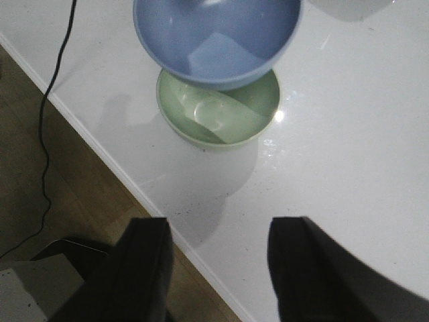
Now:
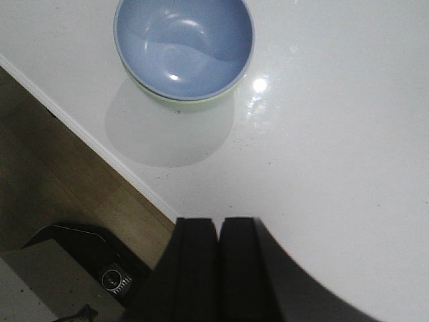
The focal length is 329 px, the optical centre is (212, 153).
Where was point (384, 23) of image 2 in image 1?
[408, 81]
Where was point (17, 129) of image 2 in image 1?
[40, 141]
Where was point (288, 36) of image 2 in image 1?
[314, 86]
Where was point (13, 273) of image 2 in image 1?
[23, 285]
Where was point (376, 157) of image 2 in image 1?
[393, 214]
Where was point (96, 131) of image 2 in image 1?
[125, 162]
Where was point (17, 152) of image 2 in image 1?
[38, 163]
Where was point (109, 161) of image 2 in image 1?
[134, 192]
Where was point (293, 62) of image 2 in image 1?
[317, 111]
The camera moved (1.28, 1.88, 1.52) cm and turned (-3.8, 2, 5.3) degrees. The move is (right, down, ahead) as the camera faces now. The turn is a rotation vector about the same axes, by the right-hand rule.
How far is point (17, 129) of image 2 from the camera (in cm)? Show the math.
Match in image 1: (40, 141)
Lens distortion: small
Without the rotation = (40, 141) rotated by (3.8, -2, -5.3) degrees = (23, 136)
Parallax in y = 136 − 129 = 7 px, too small to triangulate
Depth by eye ≈ 115.8 cm
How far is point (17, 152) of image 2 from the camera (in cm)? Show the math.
Match in image 1: (38, 163)
Lens distortion: small
Without the rotation = (38, 163) rotated by (3.8, -2, -5.3) degrees = (24, 158)
Parallax in x = 24 − 17 = 7 px, too small to triangulate
Depth by eye ≈ 112.9 cm
